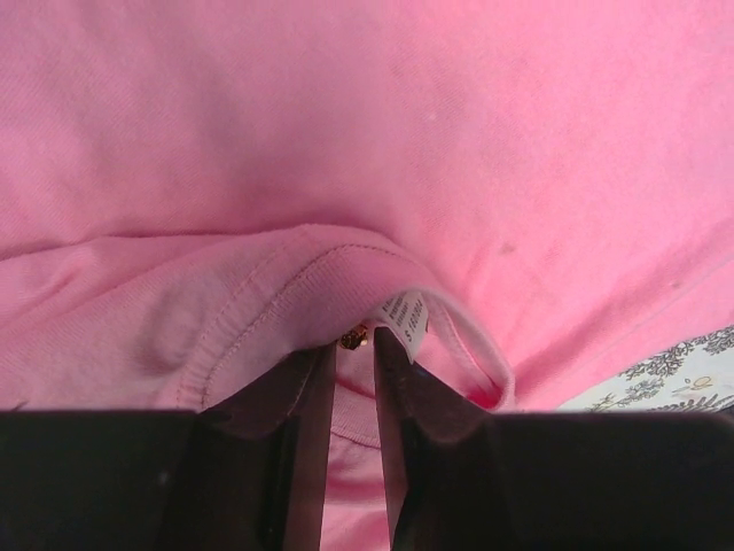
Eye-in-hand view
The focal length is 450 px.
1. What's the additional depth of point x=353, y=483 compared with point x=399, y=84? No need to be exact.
Around 6 centimeters.
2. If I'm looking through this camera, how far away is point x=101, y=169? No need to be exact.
Around 11 centimeters.
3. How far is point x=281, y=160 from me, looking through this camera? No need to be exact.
Around 11 centimeters.
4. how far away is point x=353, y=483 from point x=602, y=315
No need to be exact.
Around 11 centimeters.
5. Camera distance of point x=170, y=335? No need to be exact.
Around 11 centimeters.
